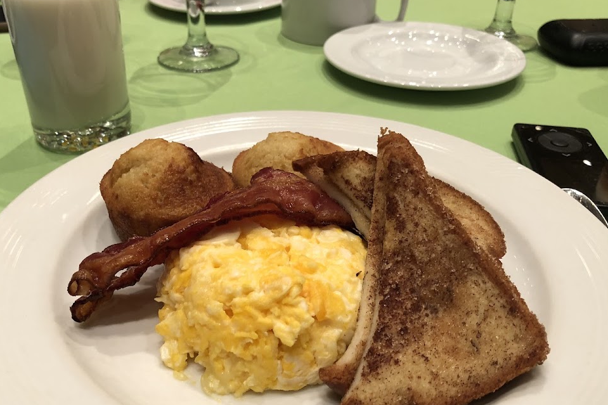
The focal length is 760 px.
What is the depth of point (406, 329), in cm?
29.5
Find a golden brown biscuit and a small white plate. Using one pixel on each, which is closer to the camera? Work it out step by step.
Golden brown biscuit: at (158, 187), depth: about 36.8 cm
Small white plate: at (423, 55), depth: about 57.6 cm
Depths: 36.8 < 57.6
Closer to the camera: golden brown biscuit
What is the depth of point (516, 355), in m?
0.286
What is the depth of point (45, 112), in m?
0.449
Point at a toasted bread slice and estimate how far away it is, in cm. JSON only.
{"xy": [433, 308], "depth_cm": 29.8}
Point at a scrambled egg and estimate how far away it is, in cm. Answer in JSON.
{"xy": [260, 303], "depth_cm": 31.3}
